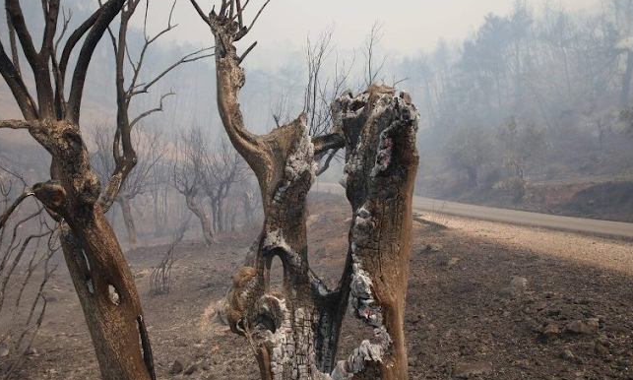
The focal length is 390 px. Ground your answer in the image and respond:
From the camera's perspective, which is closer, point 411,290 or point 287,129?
point 287,129

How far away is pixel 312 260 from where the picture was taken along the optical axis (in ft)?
37.0

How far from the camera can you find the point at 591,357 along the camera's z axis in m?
3.75

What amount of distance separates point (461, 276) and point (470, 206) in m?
13.8

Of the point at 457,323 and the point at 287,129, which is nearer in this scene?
the point at 287,129

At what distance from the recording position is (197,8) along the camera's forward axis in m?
3.12

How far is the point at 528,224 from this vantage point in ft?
39.2

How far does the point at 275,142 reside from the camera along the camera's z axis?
10.1 ft

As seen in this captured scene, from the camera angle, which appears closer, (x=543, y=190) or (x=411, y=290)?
(x=411, y=290)

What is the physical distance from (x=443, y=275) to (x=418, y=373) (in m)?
3.04

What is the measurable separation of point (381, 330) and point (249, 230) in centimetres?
1641

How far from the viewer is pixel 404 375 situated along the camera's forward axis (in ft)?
7.97

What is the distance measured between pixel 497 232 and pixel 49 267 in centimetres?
1673

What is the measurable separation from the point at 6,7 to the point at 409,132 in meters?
2.42

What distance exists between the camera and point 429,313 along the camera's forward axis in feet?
19.0

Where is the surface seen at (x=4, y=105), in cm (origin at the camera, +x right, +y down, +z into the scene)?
(-3366, -908, 4198)

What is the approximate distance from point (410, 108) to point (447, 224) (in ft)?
34.7

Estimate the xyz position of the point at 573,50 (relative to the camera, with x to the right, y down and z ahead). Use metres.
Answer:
(34.07, -18.47, 52.14)

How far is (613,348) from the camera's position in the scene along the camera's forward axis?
3.78 m

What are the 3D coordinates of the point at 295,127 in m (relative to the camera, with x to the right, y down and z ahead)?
(-0.16, -0.48, 3.00)

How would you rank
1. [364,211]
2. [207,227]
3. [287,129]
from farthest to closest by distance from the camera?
[207,227] > [287,129] > [364,211]

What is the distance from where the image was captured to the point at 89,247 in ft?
8.05

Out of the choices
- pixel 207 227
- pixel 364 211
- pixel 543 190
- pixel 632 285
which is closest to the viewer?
pixel 364 211
